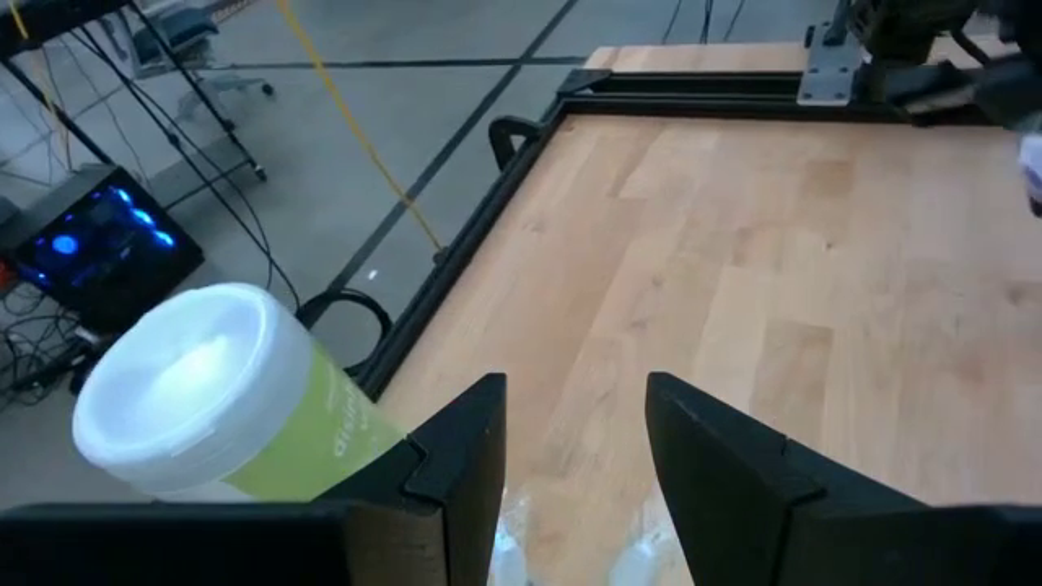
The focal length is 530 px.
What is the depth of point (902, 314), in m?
0.404
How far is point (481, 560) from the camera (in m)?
0.080
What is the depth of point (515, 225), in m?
0.586
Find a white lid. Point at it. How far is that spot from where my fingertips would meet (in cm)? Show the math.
Where the fingertips would meet: pixel (574, 390), depth ~ 11.0 cm
White lid: pixel (171, 389), depth ~ 24.0 cm
Ahead = object depth - fingertip depth = 24.0 - 11.0 = 13.0 cm
Right of the fingertips ~ -17.2 cm
Down from the fingertips ~ 2.3 cm
Straight-line distance = sqrt(ahead**2 + right**2 + down**2) = sqrt(13.0**2 + (-17.2)**2 + 2.3**2) = 21.7 cm
